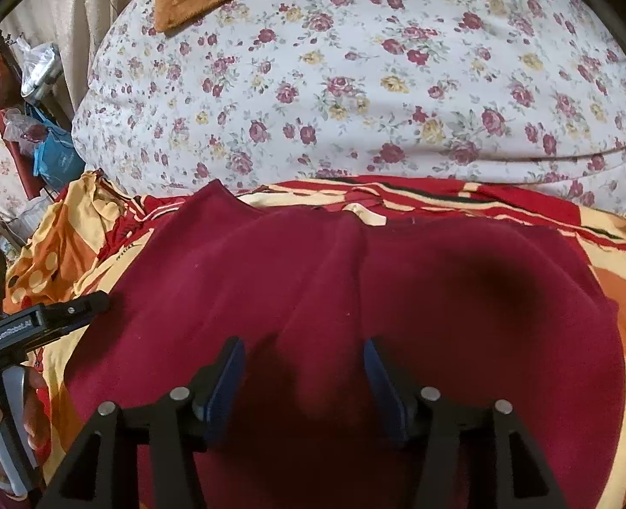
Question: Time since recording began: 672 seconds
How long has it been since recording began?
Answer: It has been 672 seconds since recording began.

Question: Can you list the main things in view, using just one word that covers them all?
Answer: Fabrics

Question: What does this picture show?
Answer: A maroon cloth lies on a red, orange and yellow patterned cover, with a white floral sheet behind it and black gripper jaws in front.

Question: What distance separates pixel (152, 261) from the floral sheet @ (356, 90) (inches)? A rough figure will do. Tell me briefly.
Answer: The 3D distance between pixel (152, 261) and the floral sheet @ (356, 90) comes to 10 inches.

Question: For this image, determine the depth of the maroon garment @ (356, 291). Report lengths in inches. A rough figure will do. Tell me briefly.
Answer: Measured from the camera, the maroon garment @ (356, 291) is 5 inches away.

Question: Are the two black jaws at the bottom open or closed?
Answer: The two black jaws are open, with a gap between them.

